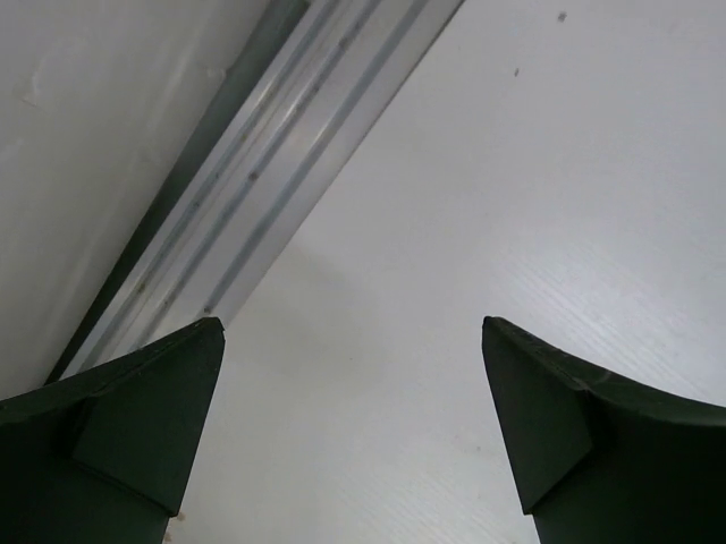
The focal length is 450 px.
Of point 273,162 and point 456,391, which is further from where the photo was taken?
point 273,162

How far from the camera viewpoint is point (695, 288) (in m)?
0.30

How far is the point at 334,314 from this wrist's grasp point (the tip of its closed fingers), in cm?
17.4

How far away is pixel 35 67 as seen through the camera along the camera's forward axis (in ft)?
0.73

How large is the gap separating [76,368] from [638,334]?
0.44 meters

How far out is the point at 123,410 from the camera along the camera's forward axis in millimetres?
89

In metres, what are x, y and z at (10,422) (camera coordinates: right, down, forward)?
(-0.053, 0.021, 0.065)

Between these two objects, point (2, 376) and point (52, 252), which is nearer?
point (52, 252)

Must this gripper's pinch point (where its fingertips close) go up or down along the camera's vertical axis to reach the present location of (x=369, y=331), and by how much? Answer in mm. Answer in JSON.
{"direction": "down", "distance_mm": 22}

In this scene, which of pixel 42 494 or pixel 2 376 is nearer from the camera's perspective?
pixel 42 494

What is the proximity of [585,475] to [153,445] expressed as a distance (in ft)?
0.30

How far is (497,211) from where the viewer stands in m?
0.31

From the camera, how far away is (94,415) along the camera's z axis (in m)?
0.08

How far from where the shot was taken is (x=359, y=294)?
32.0cm

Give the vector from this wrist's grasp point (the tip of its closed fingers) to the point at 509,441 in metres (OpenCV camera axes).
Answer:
(0.045, 0.028, -0.029)

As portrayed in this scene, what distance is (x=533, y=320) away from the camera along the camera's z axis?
310 millimetres

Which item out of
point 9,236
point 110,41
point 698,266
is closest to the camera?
point 110,41

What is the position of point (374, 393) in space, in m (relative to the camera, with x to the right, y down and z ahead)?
(0.006, 0.083, 0.320)

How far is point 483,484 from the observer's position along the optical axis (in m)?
0.32

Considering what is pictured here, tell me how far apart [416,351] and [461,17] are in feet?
0.78

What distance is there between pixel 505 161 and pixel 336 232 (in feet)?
0.42

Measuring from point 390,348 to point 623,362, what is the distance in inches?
6.35

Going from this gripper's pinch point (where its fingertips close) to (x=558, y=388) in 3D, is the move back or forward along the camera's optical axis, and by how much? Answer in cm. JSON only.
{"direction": "back", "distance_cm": 6.1}

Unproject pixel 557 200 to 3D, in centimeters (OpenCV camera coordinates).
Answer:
(13.3, -5.5, 30.7)

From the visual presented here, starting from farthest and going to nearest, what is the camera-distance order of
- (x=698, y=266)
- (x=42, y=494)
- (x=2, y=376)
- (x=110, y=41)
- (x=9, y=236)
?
(x=2, y=376)
(x=698, y=266)
(x=9, y=236)
(x=110, y=41)
(x=42, y=494)

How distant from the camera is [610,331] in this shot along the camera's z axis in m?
0.30

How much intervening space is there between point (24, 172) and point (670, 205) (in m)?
0.41
